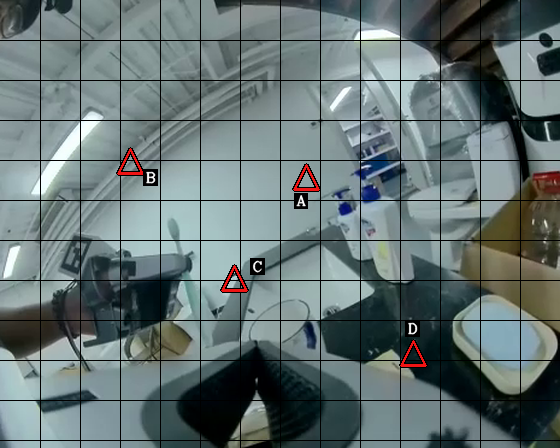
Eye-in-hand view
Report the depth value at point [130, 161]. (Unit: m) 1.94 m.
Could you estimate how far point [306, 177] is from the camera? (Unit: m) 2.49 m.
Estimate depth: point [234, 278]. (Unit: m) 2.31 m.
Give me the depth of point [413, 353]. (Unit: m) 0.15 m.
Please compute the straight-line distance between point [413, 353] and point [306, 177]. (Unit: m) 2.47 m.
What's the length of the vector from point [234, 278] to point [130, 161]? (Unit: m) 2.15 m.
